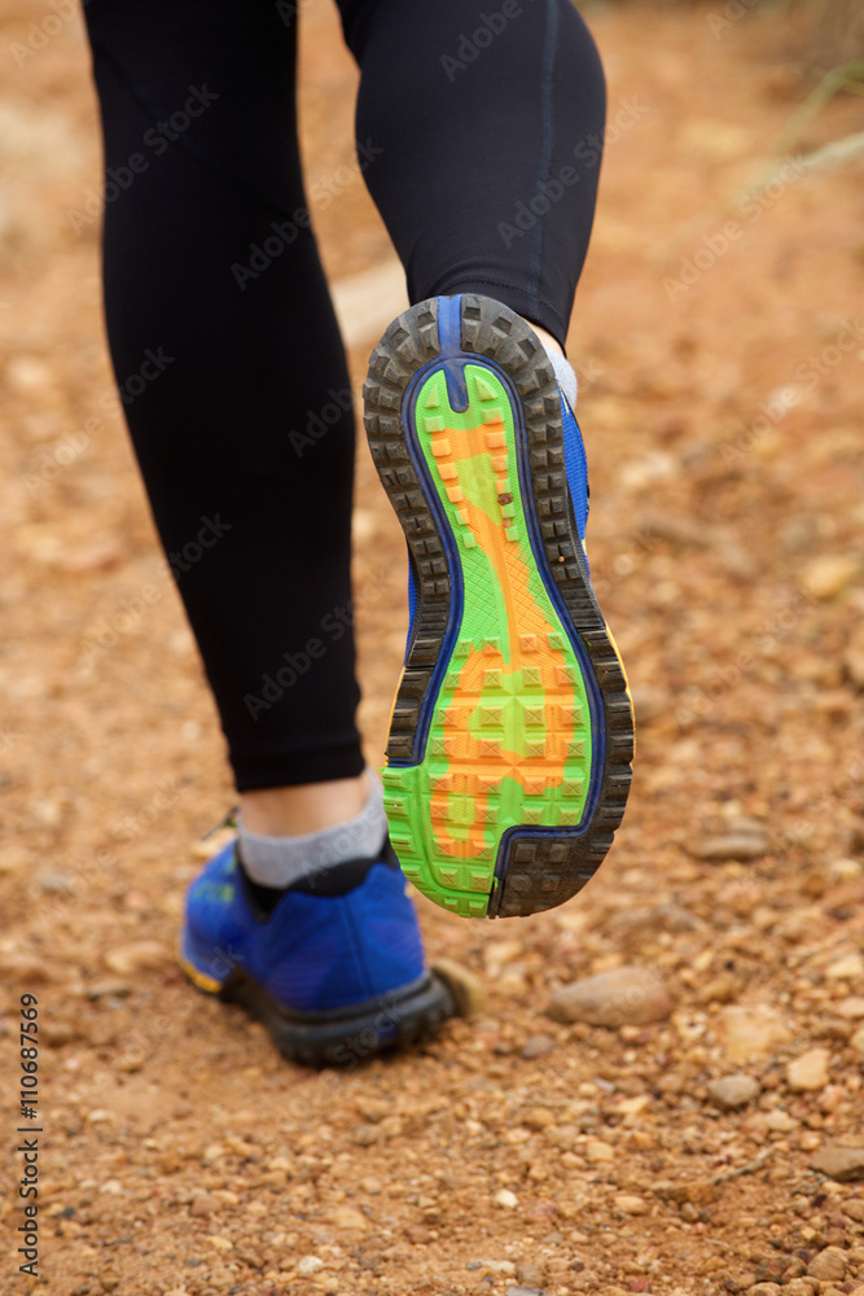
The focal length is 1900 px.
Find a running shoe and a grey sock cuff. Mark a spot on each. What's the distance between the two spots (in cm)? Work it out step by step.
Running shoe: pixel (494, 621), depth ≈ 75.4 cm
Grey sock cuff: pixel (315, 844), depth ≈ 96.3 cm
Offset in the image plane ≈ 13.8 cm
Depth offset = 96.3 - 75.4 = 20.9 cm
Distance = √(offset in the image plane² + depth offset²) = √(13.8² + 20.9²) = 25.0 cm
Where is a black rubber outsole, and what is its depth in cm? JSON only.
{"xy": [566, 563], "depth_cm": 75.0}
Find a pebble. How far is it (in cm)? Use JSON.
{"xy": [613, 999], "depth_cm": 100.5}
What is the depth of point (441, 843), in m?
0.764
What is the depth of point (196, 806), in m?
1.334
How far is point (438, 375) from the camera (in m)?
0.741
